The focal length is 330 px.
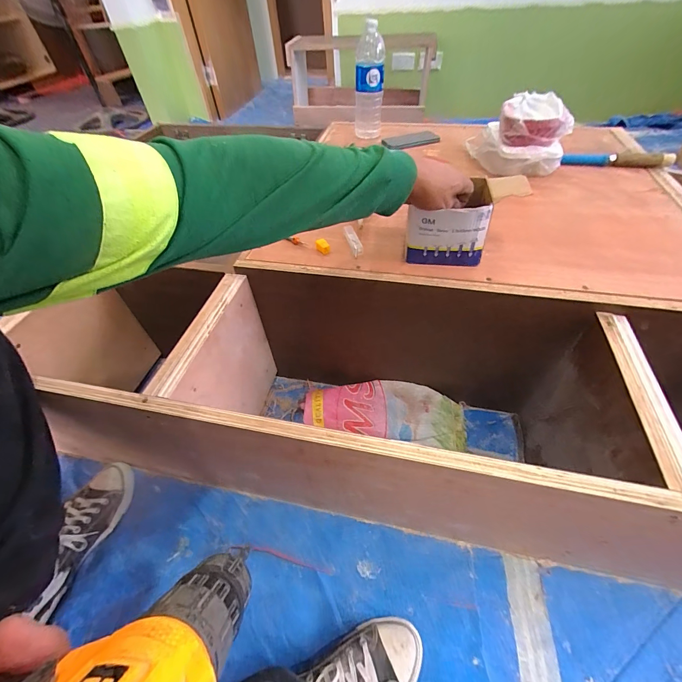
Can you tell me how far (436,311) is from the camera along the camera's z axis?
569 millimetres

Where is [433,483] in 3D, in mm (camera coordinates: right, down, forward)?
(115, 176, 403)

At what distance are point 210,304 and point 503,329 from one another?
0.495 m

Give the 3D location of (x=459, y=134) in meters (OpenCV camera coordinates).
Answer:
(0.319, -0.557, 0.879)

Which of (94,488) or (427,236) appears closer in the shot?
(427,236)

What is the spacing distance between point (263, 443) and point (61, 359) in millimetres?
468

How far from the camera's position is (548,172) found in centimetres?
71.3

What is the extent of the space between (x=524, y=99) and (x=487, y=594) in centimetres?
99.3

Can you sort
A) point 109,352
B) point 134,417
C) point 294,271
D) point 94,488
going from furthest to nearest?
point 109,352
point 94,488
point 294,271
point 134,417

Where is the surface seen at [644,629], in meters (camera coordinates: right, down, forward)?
(0.461, 0.438, 0.494)

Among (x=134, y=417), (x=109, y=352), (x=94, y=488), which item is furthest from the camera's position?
(x=109, y=352)

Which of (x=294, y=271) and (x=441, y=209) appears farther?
(x=294, y=271)

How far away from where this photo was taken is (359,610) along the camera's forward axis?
20.67 inches

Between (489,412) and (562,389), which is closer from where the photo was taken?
(562,389)

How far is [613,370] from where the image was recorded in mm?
442

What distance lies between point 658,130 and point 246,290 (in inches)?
85.76

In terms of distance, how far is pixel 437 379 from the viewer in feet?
2.290

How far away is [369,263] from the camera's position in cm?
55.7

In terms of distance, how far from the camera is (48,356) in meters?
0.577

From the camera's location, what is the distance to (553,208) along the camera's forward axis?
0.637 m

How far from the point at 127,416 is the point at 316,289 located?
34.5 centimetres

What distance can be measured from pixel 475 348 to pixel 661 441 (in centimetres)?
28.6

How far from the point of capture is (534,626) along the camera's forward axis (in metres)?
0.500
